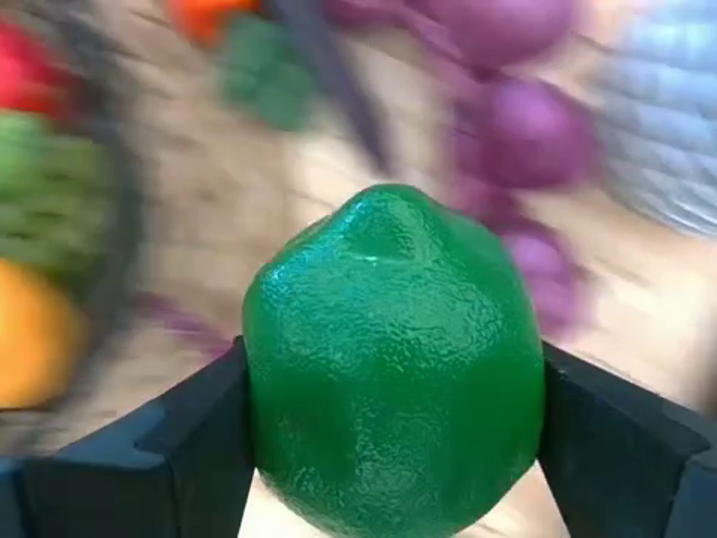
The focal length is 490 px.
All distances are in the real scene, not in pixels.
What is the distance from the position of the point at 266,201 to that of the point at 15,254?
0.126 meters

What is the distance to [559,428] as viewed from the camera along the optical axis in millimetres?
87

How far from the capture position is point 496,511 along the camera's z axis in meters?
0.277

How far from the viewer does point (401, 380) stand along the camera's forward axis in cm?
7.8

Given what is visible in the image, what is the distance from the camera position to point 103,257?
0.241 metres

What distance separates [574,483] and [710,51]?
0.509 ft

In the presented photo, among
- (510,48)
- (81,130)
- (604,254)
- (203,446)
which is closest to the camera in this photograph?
(203,446)

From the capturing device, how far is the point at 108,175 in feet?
0.789

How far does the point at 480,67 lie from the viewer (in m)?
0.216

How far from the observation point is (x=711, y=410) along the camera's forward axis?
0.264m

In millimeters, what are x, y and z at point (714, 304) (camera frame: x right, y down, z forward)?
(194, 19, 265)

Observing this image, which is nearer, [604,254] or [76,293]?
[76,293]

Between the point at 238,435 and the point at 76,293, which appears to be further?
the point at 76,293

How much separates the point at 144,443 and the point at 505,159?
18.3cm

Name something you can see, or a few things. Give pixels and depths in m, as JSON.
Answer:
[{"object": "green lime-like fruit", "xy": [393, 359], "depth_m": 0.078}]

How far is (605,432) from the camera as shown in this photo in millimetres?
75

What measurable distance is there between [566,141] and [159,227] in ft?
0.717

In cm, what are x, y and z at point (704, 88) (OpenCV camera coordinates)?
(11.6, -6.0, 16.3)
